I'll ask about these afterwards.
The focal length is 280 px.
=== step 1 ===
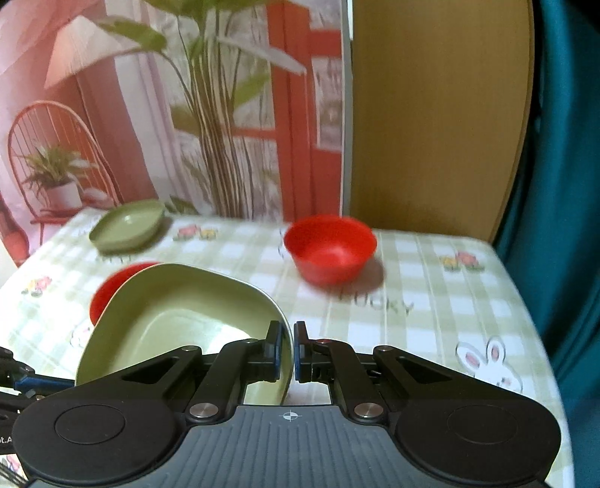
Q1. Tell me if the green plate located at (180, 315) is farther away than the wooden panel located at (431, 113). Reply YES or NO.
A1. NO

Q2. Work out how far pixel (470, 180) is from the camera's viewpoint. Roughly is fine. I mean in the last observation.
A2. 38 cm

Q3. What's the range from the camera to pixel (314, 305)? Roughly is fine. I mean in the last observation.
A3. 33 cm

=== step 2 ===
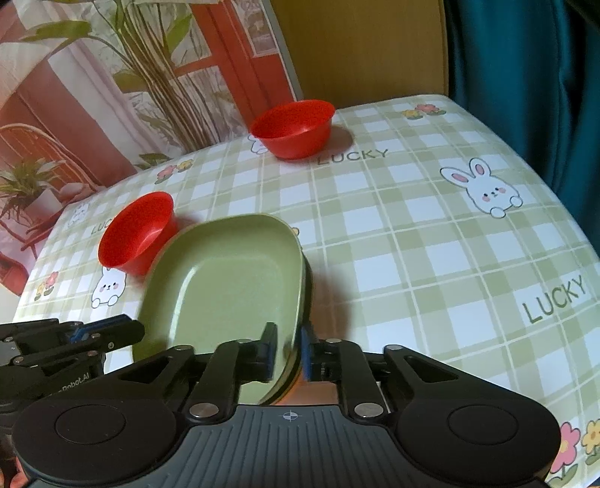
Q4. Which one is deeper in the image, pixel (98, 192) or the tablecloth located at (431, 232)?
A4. pixel (98, 192)

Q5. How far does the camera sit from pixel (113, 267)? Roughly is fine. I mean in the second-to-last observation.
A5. 40 cm

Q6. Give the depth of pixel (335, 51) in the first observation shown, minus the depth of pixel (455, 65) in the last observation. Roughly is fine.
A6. -5 cm

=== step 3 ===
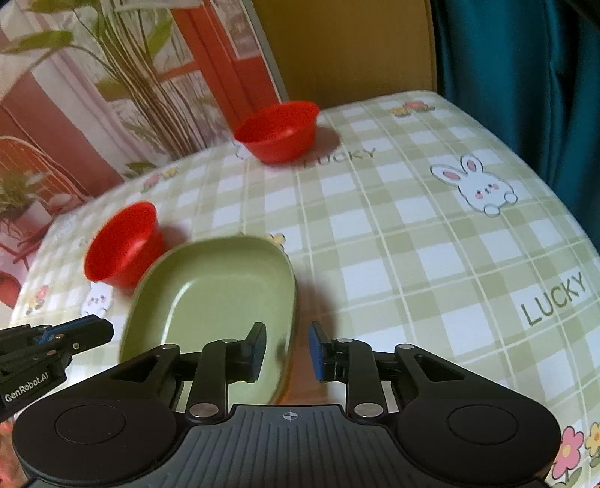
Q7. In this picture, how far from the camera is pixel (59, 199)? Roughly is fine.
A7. 53 cm

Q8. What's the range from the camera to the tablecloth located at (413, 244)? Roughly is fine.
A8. 22 cm

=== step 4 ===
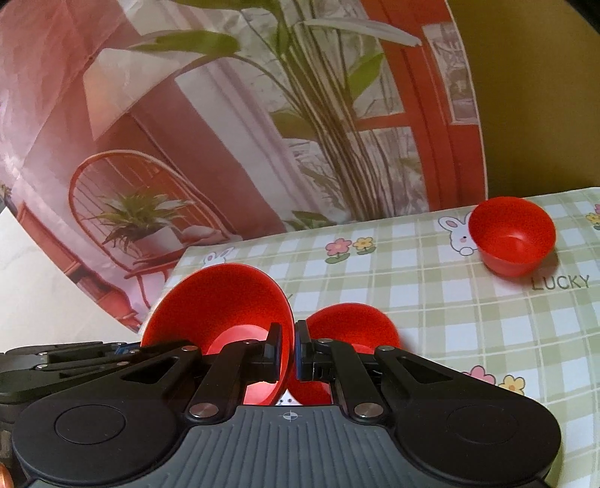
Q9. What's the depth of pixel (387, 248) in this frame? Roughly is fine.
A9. 38 cm

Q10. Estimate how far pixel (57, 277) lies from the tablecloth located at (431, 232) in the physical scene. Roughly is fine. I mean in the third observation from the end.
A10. 57 cm

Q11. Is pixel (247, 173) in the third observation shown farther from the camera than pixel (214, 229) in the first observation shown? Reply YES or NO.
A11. NO

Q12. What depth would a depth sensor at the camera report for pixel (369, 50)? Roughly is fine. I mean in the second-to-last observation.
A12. 37 cm

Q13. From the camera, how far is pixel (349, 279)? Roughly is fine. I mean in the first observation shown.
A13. 34 cm

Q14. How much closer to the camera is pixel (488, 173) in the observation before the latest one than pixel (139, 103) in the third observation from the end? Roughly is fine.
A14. 17 cm

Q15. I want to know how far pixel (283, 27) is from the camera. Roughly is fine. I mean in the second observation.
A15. 34 cm

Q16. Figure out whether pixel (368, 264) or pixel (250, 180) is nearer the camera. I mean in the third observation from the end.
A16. pixel (368, 264)

